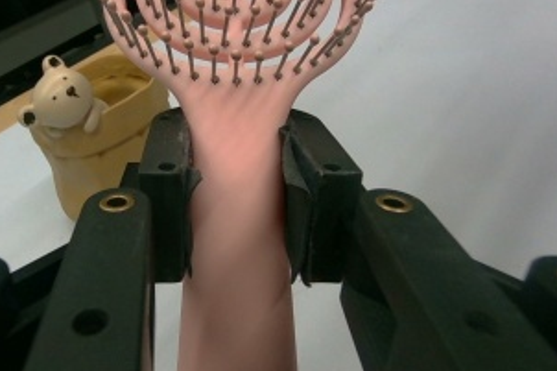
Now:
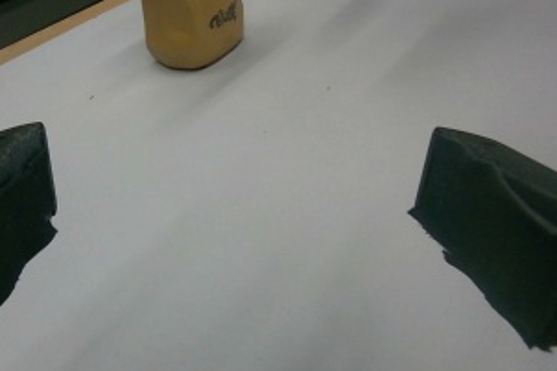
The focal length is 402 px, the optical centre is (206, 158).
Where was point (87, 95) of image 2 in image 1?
out of view
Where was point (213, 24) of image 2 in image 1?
hidden
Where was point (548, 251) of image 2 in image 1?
on the gripper
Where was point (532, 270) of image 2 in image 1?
on the gripper
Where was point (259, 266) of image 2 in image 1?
out of view
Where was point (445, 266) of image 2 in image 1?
out of view
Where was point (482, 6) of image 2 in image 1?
[510, 142]
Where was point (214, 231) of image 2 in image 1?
out of view
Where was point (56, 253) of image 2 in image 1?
out of view
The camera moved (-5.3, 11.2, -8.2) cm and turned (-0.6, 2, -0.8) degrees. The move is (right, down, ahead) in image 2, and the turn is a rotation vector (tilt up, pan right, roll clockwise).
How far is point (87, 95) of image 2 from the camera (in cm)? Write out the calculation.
Match in image 1: out of view, so can't triangulate
Depth by eye ≈ 31.8 cm
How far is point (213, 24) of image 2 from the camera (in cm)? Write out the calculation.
Match in image 1: hidden, so can't triangulate
Depth by eye ≈ 29.9 cm
